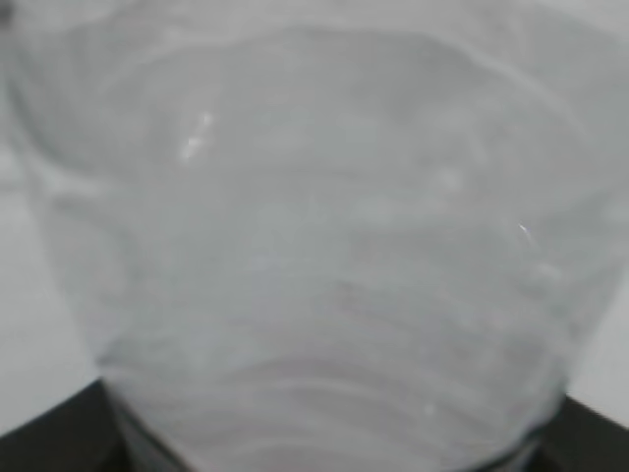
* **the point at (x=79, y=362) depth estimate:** 20 cm
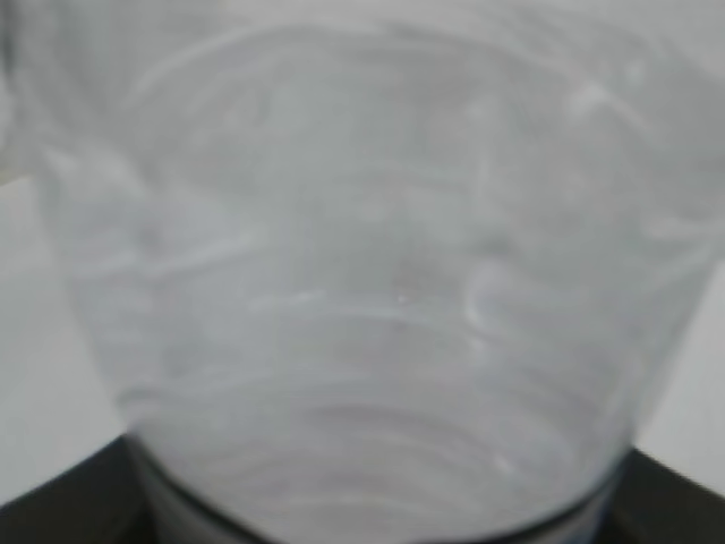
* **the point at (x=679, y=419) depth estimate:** 27 cm
